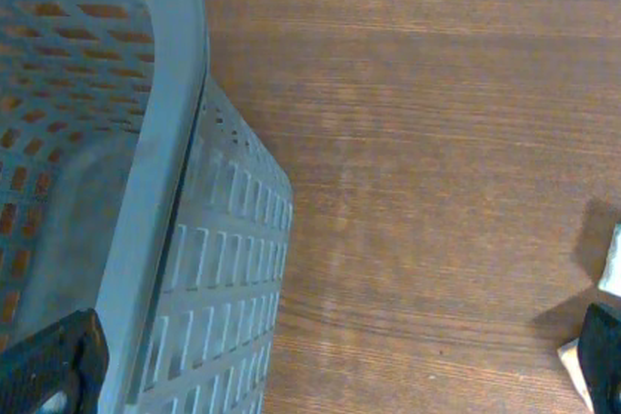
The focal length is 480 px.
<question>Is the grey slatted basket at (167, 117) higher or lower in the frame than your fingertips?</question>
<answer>higher</answer>
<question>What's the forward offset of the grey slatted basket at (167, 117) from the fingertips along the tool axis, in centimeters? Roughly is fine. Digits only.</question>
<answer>7</answer>
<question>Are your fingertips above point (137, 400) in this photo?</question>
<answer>yes</answer>
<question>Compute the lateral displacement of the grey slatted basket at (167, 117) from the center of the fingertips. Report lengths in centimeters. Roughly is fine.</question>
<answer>6 left</answer>
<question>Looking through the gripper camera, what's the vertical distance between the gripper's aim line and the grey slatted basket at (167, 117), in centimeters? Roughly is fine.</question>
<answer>2 up</answer>
